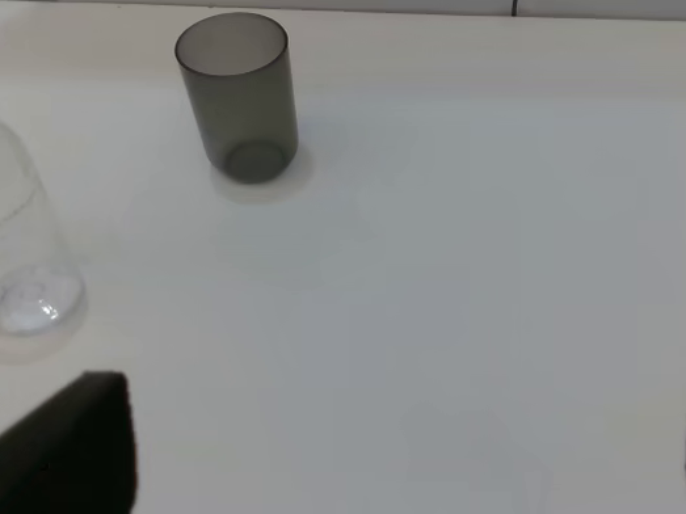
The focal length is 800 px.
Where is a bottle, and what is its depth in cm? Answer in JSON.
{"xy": [13, 239], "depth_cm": 40.4}
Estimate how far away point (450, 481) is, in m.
0.382
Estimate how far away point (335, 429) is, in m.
0.401
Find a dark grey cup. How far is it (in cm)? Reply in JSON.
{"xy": [239, 95], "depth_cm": 46.2}
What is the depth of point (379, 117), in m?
0.565
